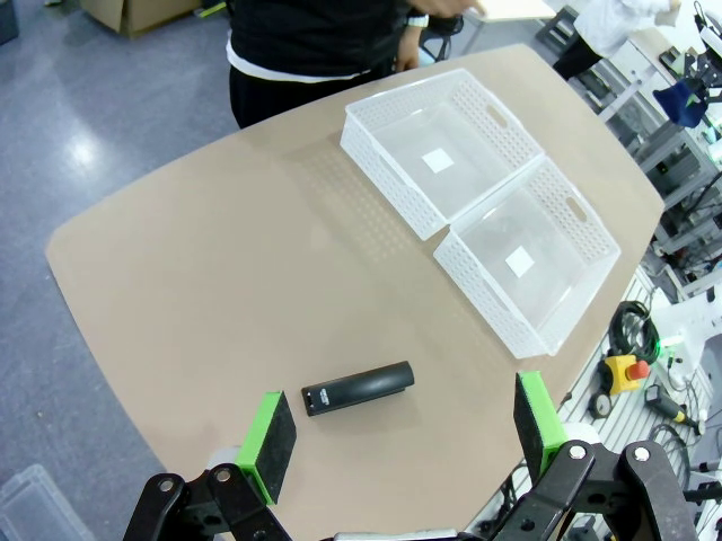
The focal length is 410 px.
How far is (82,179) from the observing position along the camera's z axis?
4.368 ft

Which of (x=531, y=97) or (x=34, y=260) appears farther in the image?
(x=34, y=260)

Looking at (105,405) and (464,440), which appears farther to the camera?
(105,405)

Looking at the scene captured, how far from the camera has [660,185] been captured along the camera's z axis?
2.238m

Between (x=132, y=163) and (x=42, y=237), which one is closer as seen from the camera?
(x=42, y=237)

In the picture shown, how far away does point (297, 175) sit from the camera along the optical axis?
545 mm

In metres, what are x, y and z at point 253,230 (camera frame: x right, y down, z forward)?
(-0.135, -0.057, 0.494)

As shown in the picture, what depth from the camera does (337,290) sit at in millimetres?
500

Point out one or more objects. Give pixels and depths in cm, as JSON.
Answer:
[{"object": "small black stapler", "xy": [358, 388], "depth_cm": 41.6}]

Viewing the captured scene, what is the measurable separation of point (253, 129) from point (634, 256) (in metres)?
0.781

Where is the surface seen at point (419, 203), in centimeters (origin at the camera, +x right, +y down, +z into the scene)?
(7.4, -9.5, 52.2)

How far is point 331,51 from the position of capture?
64.5 centimetres

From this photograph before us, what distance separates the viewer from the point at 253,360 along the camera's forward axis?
0.436m

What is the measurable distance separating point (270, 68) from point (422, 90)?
280mm

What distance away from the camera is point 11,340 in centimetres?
102.7

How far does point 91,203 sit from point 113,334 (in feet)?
4.077

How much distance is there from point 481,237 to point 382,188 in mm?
169

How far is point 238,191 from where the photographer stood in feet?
1.667
